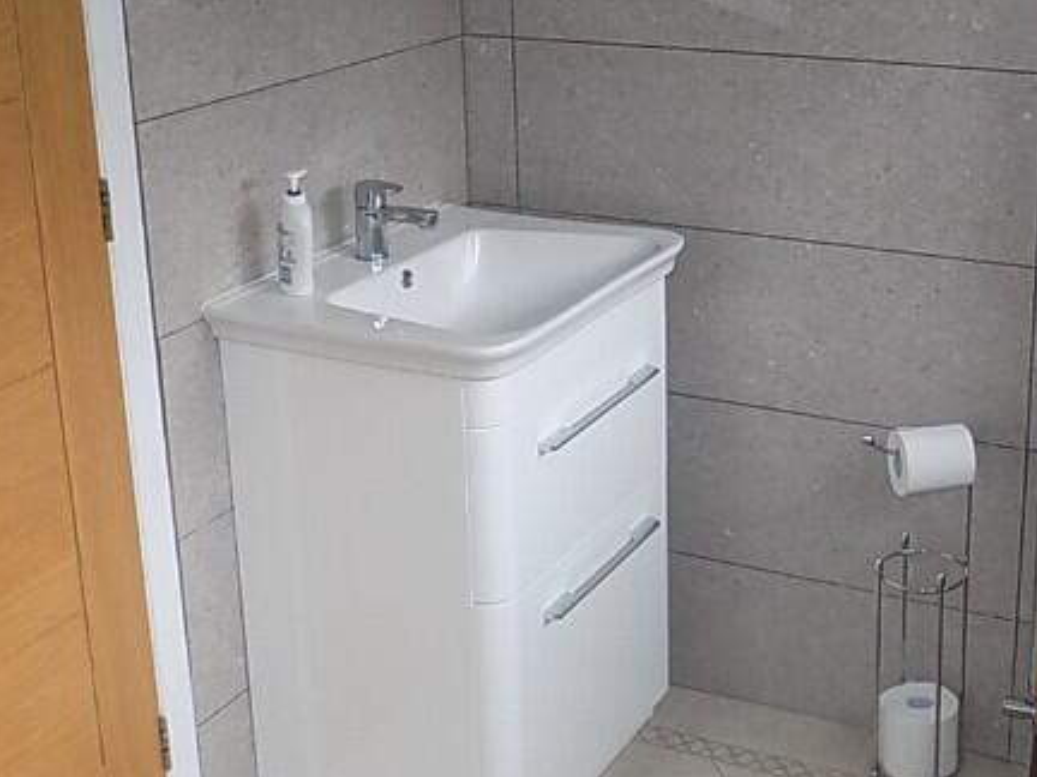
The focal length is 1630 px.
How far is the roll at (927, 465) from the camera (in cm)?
249.7
